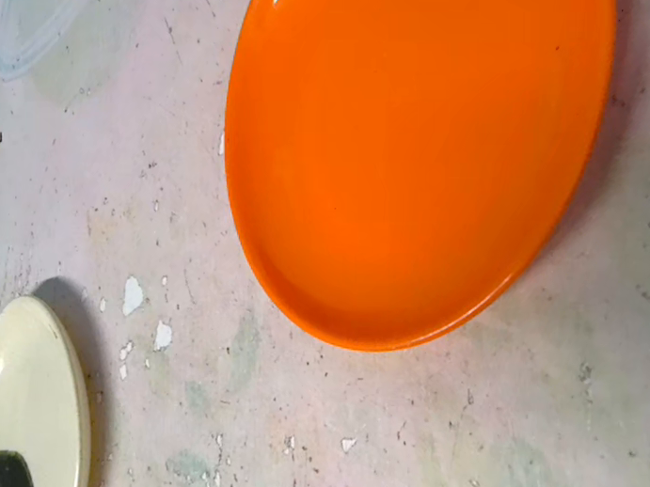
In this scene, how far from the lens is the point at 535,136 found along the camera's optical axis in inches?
6.90

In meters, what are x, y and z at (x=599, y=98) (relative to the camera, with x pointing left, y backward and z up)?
(-0.067, -0.154, 0.032)

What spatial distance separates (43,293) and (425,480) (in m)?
0.308

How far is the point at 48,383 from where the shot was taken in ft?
1.284

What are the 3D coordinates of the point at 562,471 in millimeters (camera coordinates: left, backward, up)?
(-67, -166, -60)

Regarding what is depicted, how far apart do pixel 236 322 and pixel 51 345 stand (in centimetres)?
16.8

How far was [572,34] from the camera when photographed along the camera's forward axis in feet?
0.556

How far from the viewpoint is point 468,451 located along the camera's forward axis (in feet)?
0.617

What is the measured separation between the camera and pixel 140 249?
0.336 meters

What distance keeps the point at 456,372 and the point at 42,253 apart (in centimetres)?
31.9

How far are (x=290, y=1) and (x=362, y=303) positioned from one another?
0.350 ft

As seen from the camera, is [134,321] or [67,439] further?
[67,439]

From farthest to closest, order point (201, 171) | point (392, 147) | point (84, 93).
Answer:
point (84, 93) → point (201, 171) → point (392, 147)

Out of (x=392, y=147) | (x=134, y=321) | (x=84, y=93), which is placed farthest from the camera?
(x=84, y=93)

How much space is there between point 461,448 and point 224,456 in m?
0.123

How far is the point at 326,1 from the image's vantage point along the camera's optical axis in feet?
0.770

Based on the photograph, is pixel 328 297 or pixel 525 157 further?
pixel 328 297

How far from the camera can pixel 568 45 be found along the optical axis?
17.0cm

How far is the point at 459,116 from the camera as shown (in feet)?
0.644

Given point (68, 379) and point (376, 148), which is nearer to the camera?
point (376, 148)

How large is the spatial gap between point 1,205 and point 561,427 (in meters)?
0.432

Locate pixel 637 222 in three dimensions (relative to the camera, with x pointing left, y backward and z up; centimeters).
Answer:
(-8.1, -16.1, 0.5)

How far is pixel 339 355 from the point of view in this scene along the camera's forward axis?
0.231 metres
